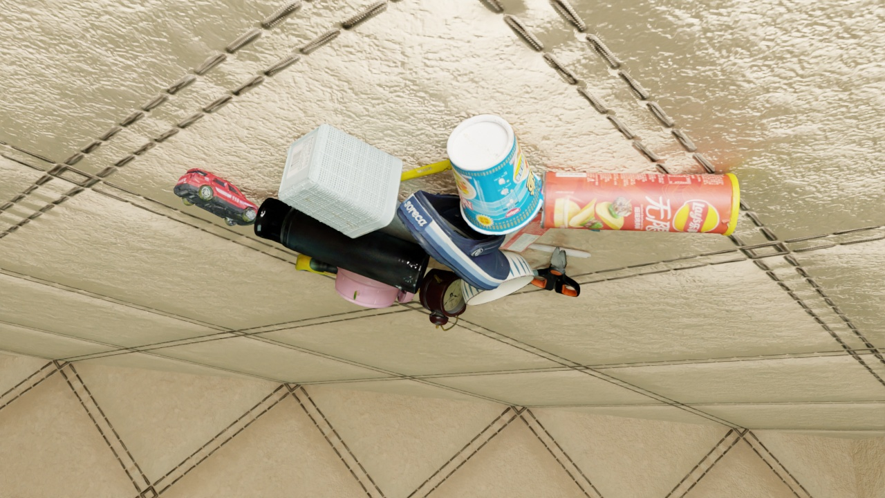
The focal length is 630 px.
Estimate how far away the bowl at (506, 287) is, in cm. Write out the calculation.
Edges: (465, 302), (526, 260)
Actual size parallel to the image plane ≈ 11.7 cm
Size in pixels = √((526 - 465)² + (302 - 260)²) = 74 px
Distance = focal length · actual size / size in pixels = 630 · 11.7 / 74 = 99.6 cm
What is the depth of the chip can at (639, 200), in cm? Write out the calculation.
Edges: (544, 202), (739, 205)
Actual size parallel to the image plane ≈ 22.7 cm
Size in pixels = √((739 - 544)² + (205 - 202)²) = 195 px
Distance = focal length · actual size / size in pixels = 630 · 22.7 / 195 = 73.3 cm
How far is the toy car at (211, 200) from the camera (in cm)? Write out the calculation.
Edges: (178, 179), (256, 216)
Actual size parallel to the image plane ≈ 11.8 cm
Size in pixels = √((256 - 178)² + (216 - 179)²) = 86 px
Distance = focal length · actual size / size in pixels = 630 · 11.8 / 86 = 86.4 cm
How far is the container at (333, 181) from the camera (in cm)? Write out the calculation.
Edges: (287, 154), (396, 208)
Actual size parallel to the image plane ≈ 14.2 cm
Size in pixels = √((396 - 287)² + (208 - 154)²) = 122 px
Distance = focal length · actual size / size in pixels = 630 · 14.2 / 122 = 73.3 cm
